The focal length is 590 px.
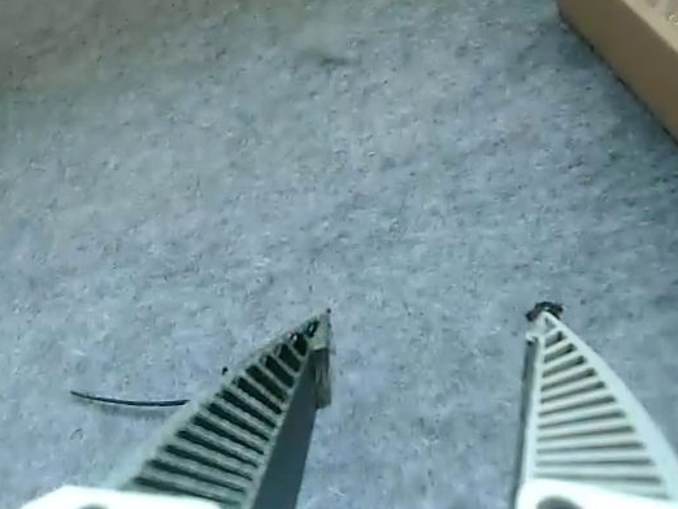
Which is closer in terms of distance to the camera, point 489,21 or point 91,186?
point 489,21

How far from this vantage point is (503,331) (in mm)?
195

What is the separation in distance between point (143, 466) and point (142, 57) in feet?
1.04

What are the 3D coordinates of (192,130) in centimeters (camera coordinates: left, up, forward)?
(7.5, 6.4, 30.3)

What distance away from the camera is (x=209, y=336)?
23.7 cm

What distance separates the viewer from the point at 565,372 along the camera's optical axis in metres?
0.10

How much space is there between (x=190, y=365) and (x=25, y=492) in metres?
0.08

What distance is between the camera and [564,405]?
96mm

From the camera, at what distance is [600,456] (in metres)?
0.09

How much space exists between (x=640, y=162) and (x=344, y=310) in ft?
0.39

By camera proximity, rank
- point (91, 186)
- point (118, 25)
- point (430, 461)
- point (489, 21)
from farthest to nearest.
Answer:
point (118, 25) > point (91, 186) > point (489, 21) > point (430, 461)

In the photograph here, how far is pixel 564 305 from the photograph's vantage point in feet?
0.63

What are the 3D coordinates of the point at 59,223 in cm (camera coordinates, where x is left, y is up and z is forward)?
(14.5, 1.6, 30.6)

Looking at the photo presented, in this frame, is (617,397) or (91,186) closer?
(617,397)

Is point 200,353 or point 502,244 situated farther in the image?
point 200,353

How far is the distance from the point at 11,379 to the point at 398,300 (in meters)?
0.18

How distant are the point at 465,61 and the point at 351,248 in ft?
0.33

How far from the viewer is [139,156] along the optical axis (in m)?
0.31

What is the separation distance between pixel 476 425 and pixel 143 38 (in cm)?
30.5

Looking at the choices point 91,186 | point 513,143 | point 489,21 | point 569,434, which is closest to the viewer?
point 569,434

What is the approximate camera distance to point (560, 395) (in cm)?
9.8

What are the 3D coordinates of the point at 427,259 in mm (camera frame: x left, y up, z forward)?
(-33, -2, 218)

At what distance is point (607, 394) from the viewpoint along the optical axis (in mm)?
97
